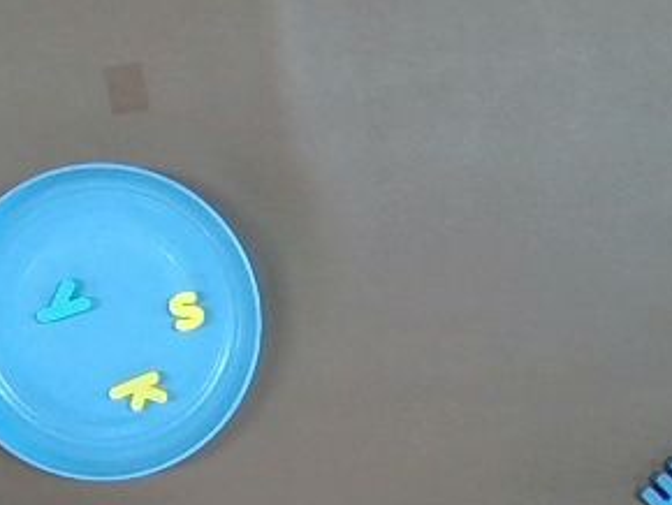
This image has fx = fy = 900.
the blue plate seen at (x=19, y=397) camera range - 54.9 centimeters.
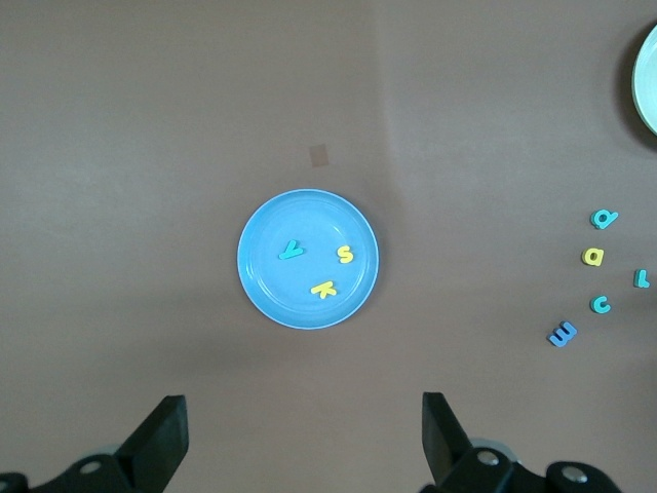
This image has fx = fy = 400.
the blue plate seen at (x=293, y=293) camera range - 58.1 centimeters.
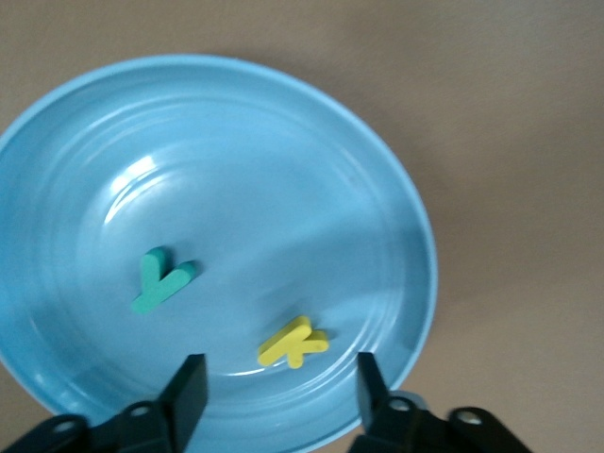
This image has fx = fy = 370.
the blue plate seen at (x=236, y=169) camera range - 15.6 centimeters.
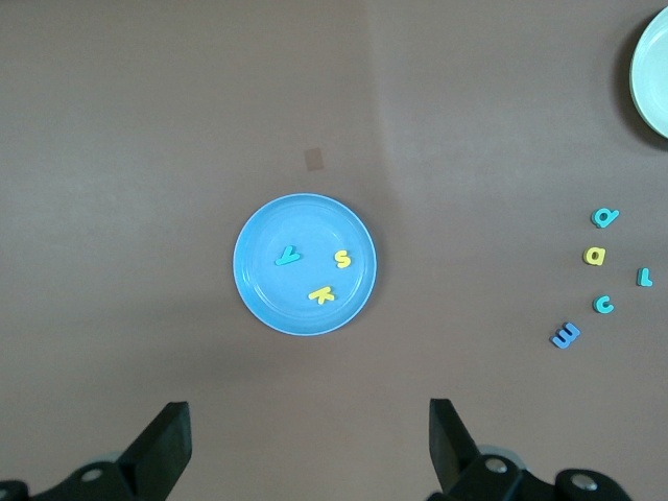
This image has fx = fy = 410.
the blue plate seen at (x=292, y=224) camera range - 57.1 centimeters.
